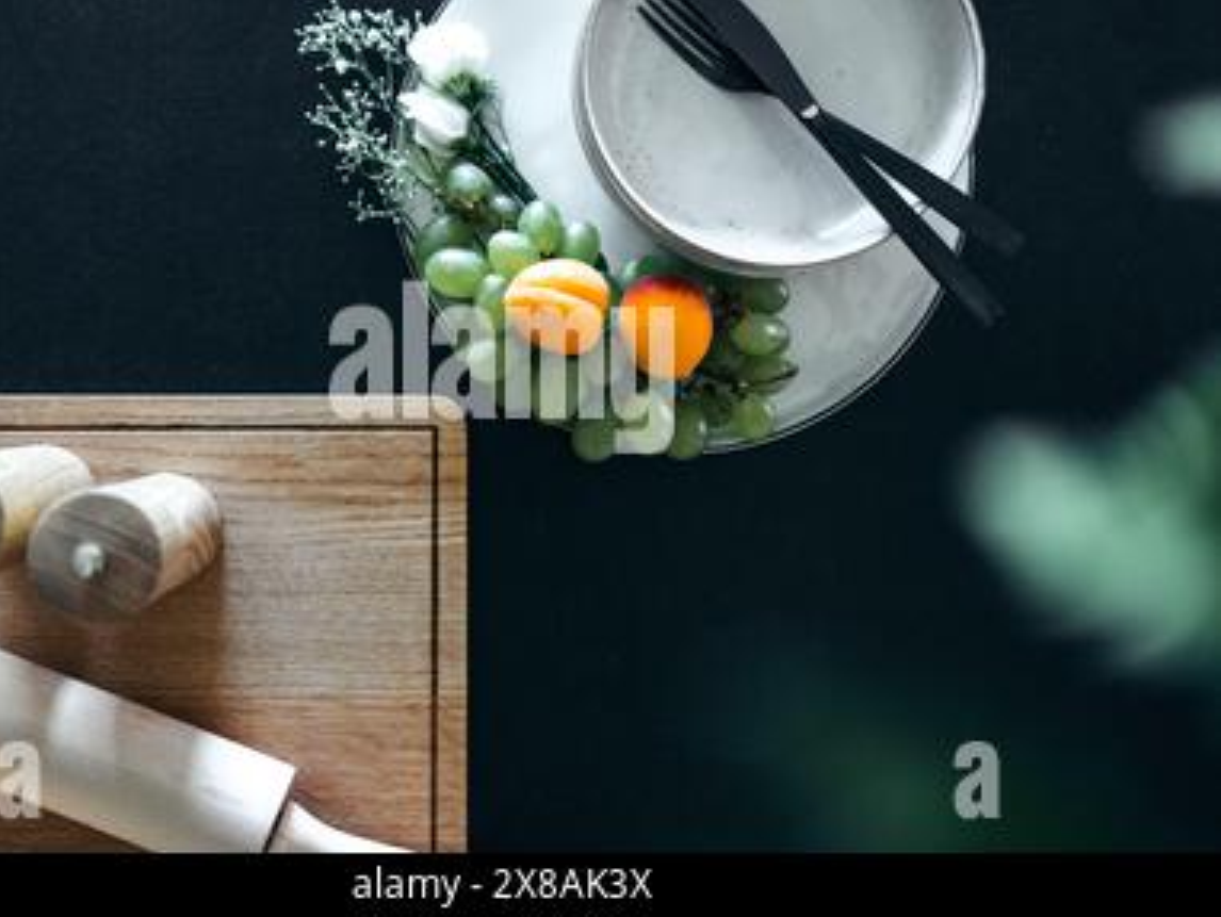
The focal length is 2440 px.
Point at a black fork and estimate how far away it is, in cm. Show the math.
Pixel: (861, 142)
Opposite edges: (640, 4), (1021, 247)
Size in pixels = sqrt((1021 - 640)**2 + (247 - 4)**2) = 452 px
Real size ~ 20.2 cm
Depth = focal length * real size / size in pixels = 2440 * 20.2 / 452 = 109.0 cm
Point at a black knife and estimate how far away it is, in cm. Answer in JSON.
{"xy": [826, 132], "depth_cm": 108.2}
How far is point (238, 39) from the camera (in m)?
1.24
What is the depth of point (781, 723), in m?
1.26
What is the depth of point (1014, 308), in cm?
124.6
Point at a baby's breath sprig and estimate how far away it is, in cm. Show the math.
Pixel: (365, 103)
Opposite edges: (343, 7), (385, 218)
Size in pixels = sqrt((385 - 343)**2 + (218 - 7)**2) = 215 px
Real size ~ 10.7 cm
Depth = focal length * real size / size in pixels = 2440 * 10.7 / 215 = 121.4 cm
